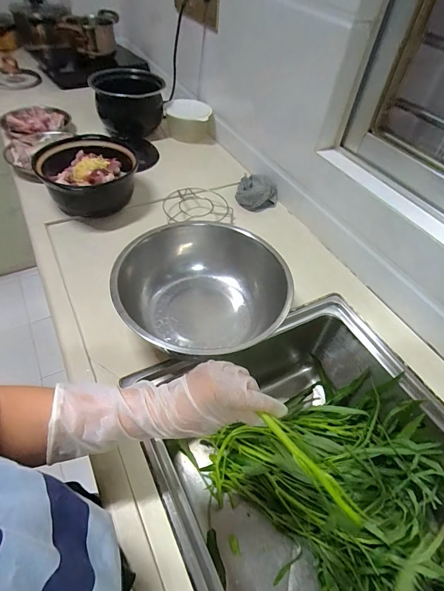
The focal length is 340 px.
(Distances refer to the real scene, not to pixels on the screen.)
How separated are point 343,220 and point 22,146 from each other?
2.645ft

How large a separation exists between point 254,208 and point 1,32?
146.2cm

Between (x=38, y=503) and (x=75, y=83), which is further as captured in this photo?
(x=75, y=83)

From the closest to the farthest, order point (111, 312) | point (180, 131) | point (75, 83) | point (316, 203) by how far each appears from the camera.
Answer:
point (111, 312), point (316, 203), point (180, 131), point (75, 83)

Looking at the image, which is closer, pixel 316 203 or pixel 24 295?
pixel 316 203

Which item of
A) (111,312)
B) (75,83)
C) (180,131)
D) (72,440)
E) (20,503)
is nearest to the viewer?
(20,503)

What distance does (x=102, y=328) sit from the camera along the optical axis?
54.1 centimetres

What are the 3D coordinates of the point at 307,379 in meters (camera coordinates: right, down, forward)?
(0.191, 0.188, 0.758)

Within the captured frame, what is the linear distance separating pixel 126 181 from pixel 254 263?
35.0 cm

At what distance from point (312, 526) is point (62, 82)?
5.117ft

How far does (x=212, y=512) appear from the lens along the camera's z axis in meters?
0.568

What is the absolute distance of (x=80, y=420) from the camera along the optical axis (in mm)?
322

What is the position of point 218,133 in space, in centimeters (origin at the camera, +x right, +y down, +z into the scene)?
(-1.0, -49.9, 104.8)

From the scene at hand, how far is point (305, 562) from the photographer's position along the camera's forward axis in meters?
0.540

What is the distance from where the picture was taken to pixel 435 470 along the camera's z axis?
528 mm

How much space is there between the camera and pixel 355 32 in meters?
0.574

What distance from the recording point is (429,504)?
0.543m

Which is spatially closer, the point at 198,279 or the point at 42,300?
the point at 198,279

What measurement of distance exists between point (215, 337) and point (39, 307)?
1.370 m

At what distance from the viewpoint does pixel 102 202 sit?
2.351 ft

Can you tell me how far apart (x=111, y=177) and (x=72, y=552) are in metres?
0.671

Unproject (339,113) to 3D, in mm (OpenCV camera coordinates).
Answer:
(234, -362, 676)

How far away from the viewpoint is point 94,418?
0.328 m
